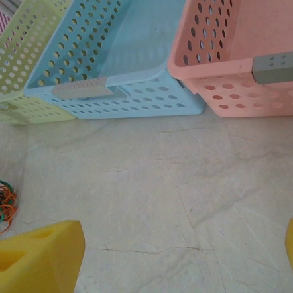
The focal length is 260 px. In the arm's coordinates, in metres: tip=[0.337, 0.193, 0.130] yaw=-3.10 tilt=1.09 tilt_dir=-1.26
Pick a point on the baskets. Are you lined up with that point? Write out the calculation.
Baskets: at (137, 96)
Where the gripper would land if it went straight down: (261, 265)
Offset right in the image ≈ -0.082 m
Offset up in the image ≈ 0.147 m
Image right, in the arm's axes = (cos(yaw), sin(yaw)) = (cos(-3.10), sin(-3.10)) = (-0.999, -0.042)
Image up, in the arm's axes = (-sin(yaw), cos(yaw)) = (0.042, -0.999)
Move = offset right × image right + offset up × image up = -0.082 × (-0.999, -0.042) + 0.147 × (0.042, -0.999) = (0.088, -0.143) m
Goal = tip + move = (0.337, 0.193) + (0.088, -0.143) = (0.425, 0.050) m
Length of the move = √(0.088² + (-0.143)²) = 0.168 m
Lined up (within 0.02 m)? 0.168 ≥ 0.02, so no
